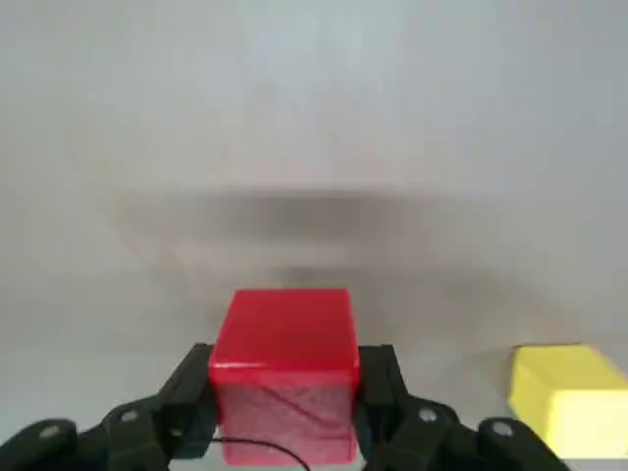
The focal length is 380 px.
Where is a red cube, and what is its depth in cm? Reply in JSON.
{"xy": [285, 378], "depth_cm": 11.4}
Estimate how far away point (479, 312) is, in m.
0.26
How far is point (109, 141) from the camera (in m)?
0.23
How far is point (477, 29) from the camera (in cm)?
20.8
